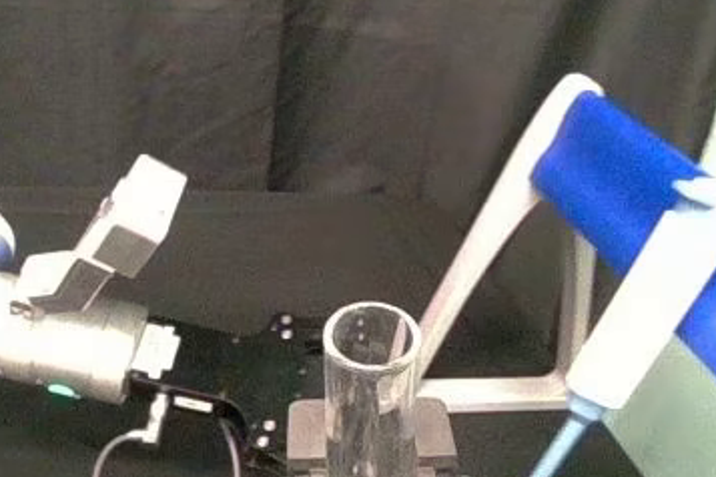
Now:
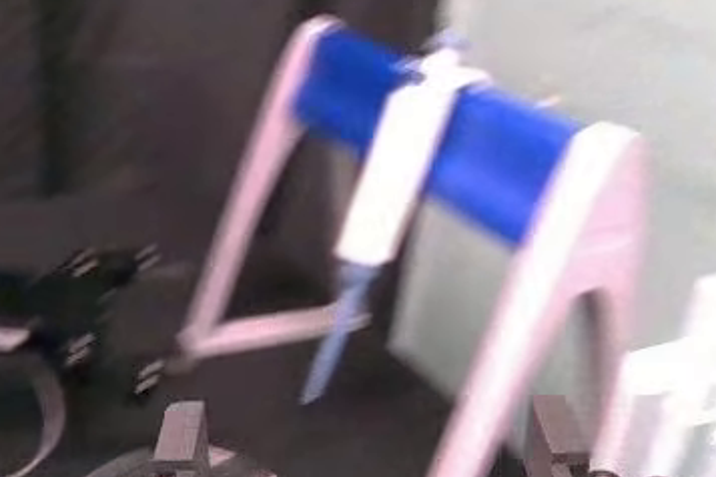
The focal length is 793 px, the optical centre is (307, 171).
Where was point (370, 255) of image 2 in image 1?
[605, 401]
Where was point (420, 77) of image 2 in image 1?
[702, 206]
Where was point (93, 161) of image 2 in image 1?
[322, 157]
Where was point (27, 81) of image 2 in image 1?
[265, 76]
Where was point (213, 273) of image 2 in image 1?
[423, 329]
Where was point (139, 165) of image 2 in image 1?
[367, 166]
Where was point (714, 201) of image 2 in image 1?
out of view
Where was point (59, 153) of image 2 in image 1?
[289, 147]
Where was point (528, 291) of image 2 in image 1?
out of view
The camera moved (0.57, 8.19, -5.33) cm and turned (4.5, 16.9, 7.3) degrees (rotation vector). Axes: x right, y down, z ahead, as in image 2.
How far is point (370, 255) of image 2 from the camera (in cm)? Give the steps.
Same point in image 1: (605, 401)
Lens distortion: small
Without the rotation = (605, 401) rotated by (-4.5, -16.9, -7.3) degrees = (391, 428)
Disparity in y = 428 - 255 = 173 px
Pixels from centre = 428 - 171 = 257 px
Depth = (focal length * move down - pixels from centre * move ahead) / disparity = (793 * 8.19 - 257 * (-5.33)) / 173 = (6494.67 - (-1369.81)) / 173 = 7864.48 / 173 = 45.5 cm
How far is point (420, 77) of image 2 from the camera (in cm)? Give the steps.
Same point in image 1: (702, 206)
Lens distortion: small
Without the rotation = (702, 206) rotated by (-4.5, -16.9, -7.3) degrees = (447, 231)
Disparity in y = 231 - 77 = 154 px
Pixels from centre = 231 - 171 = 60 px
Depth = (focal length * move down - pixels from centre * move ahead) / disparity = (793 * 8.19 - 60 * (-5.33)) / 154 = (6494.67 - (-319.8)) / 154 = 6814.47 / 154 = 44.2 cm
